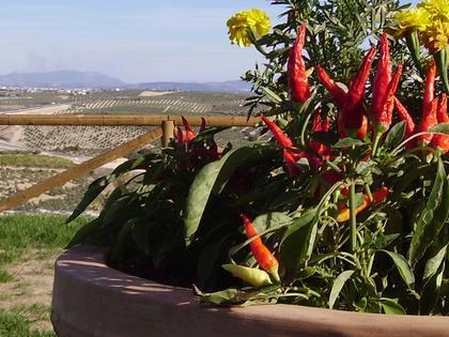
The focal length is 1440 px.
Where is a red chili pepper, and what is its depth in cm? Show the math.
Location: (385, 85)
Opposite edges: (382, 126), (387, 36)
Span in pixels = √((387 - 382)² + (126 - 36)²) = 90 px
Physical span ≈ 7.5 cm
Depth = focal length × physical span / span in pixels = 1440 × 7.5 / 90 = 120.0 cm
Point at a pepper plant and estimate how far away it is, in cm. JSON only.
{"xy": [446, 175], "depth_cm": 113.0}
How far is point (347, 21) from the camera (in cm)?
145.4
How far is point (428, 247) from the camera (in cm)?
116.4
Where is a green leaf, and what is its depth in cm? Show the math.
Location: (427, 213)
Opposite edges: (412, 259), (440, 159)
Span in pixels = √((440 - 412)² + (259 - 159)²) = 104 px
Physical span ≈ 8.2 cm
Depth = focal length × physical span / span in pixels = 1440 × 8.2 / 104 = 113.5 cm
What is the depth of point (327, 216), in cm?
114.9
